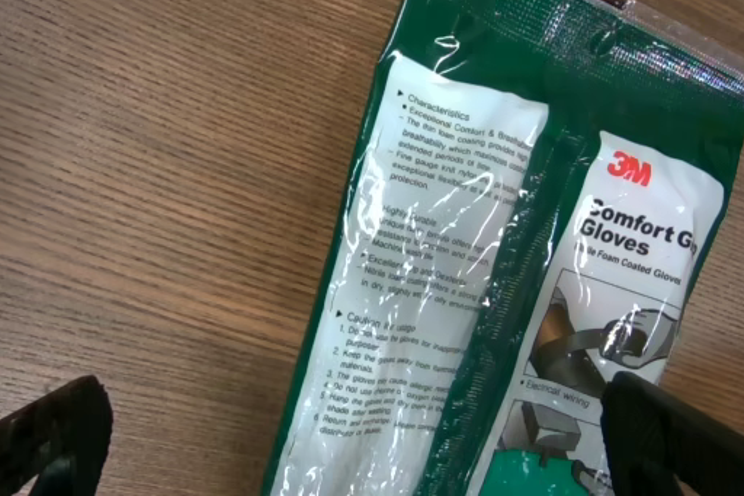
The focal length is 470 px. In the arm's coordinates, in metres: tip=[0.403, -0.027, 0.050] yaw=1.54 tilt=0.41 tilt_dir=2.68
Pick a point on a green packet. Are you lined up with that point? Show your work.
Green packet: pixel (551, 140)
Spot straight below the gripper: (326, 334)
Error right in the picture ≈ 0.072 m
Error up in the picture ≈ 0.059 m
Picture right, in the arm's axes = (cos(yaw), sin(yaw)) = (cos(1.54), sin(1.54)) = (0.031, 1.000)
Picture up, in the arm's axes = (-sin(yaw), cos(yaw)) = (-1.000, 0.031)
Move = error right * picture right + error up * picture up = 0.072 * (0.031, 1.000) + 0.059 * (-1.000, 0.031) = (-0.057, 0.074) m
Goal = tip + move = (0.403, -0.027) + (-0.057, 0.074) = (0.346, 0.047) m
Distance to move = sqrt((-0.057)^2 + 0.074^2) = 0.093 m
Lined up (within 0.02 m)? 0.093 >= 0.02, so no
